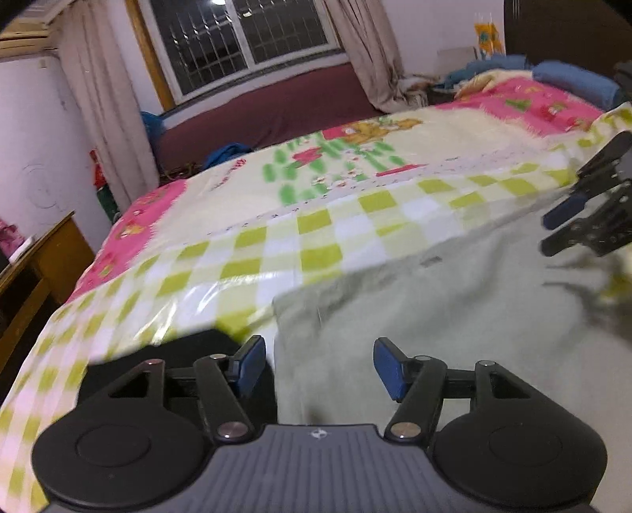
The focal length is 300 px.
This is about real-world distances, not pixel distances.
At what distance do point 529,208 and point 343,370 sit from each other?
35.1 cm

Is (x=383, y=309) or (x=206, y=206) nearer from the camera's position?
(x=383, y=309)

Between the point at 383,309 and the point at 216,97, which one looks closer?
the point at 383,309

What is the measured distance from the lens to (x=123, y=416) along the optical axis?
2.15 inches

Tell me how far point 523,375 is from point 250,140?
1.981 metres

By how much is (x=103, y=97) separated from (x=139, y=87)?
297 mm

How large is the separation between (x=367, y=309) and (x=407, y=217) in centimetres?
17.8

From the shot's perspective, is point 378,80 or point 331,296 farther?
point 378,80

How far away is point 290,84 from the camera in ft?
5.517

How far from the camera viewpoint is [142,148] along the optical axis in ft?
5.504

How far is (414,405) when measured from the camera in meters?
0.069

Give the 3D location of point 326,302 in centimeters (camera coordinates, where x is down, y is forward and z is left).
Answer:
(2.8, 29.2, -0.6)

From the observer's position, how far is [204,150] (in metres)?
1.780

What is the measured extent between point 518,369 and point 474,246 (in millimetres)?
170

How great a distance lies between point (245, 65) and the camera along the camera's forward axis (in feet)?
5.816

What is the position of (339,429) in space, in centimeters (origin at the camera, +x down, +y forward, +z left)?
(3.6, 6.2, -0.4)

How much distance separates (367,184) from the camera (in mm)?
523

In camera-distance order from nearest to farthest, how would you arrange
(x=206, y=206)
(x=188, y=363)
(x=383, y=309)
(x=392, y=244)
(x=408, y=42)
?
(x=188, y=363), (x=383, y=309), (x=392, y=244), (x=206, y=206), (x=408, y=42)

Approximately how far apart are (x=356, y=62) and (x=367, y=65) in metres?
0.072

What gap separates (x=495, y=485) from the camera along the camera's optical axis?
0.037 meters

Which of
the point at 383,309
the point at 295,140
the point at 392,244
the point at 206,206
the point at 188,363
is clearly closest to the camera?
the point at 188,363

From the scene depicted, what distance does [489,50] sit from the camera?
3.499 ft

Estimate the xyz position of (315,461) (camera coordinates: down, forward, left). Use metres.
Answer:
(0.038, 0.051, 0.001)
